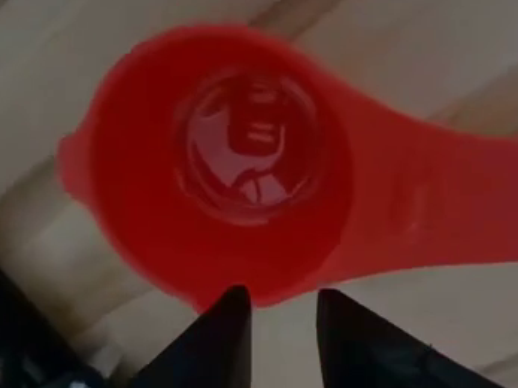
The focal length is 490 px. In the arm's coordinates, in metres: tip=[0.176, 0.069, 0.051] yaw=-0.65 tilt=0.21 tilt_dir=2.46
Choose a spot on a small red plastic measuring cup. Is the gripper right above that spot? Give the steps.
Small red plastic measuring cup: at (260, 182)
Going straight down, the gripper lands at: (318, 220)
Gap right in the picture ≈ -0.019 m
Gap up in the picture ≈ 0.015 m
Picture right, in the arm's axes = (cos(yaw), sin(yaw)) = (cos(-0.65), sin(-0.65)) = (0.796, -0.605)
Picture up, in the arm's axes = (-sin(yaw), cos(yaw)) = (0.605, 0.796)
Move = gap right * picture right + gap up * picture up = -0.019 * (0.796, -0.605) + 0.015 * (0.605, 0.796) = (-0.006, 0.023) m
Target = tip + move = (0.176, 0.069) + (-0.006, 0.023) = (0.170, 0.092) m
Distance to move = sqrt((-0.006)^2 + 0.023^2) = 0.024 m
Lined up (within 0.02 m)? 0.024 >= 0.02, so no
